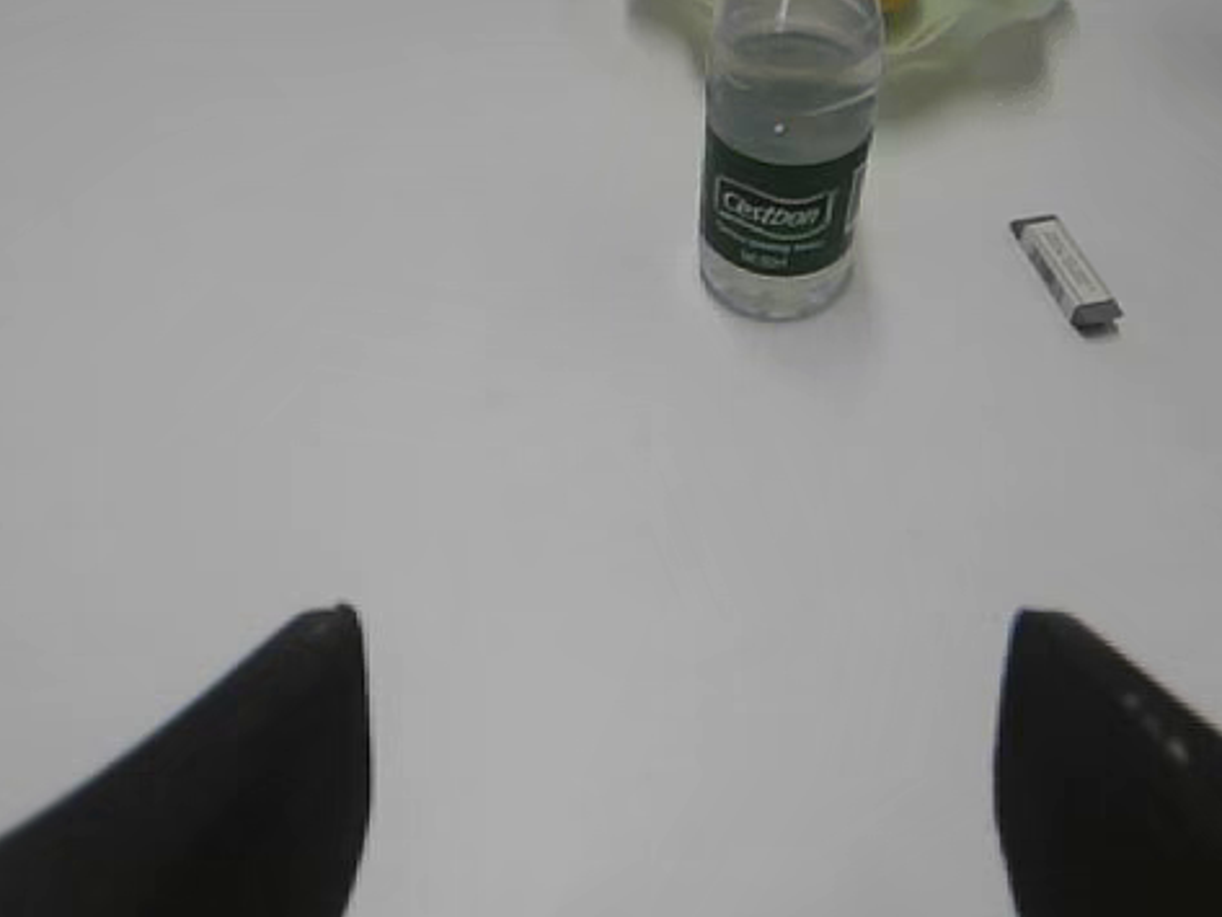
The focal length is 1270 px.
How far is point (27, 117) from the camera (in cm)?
55.1
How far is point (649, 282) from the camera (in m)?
0.491
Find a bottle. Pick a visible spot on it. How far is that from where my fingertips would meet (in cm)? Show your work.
Where the fingertips would meet: at (680, 737), depth ≈ 12.0 cm
Bottle: at (797, 19), depth ≈ 39.6 cm
Forward = object depth - fingertip depth = 39.6 - 12.0 = 27.6 cm
Right of the fingertips ≈ 4.3 cm
Down from the fingertips ≈ -14.2 cm
Distance = √(forward² + right² + down²) = √(27.6² + 4.3² + (-14.2)²) = 31.3 cm
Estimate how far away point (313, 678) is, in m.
0.102
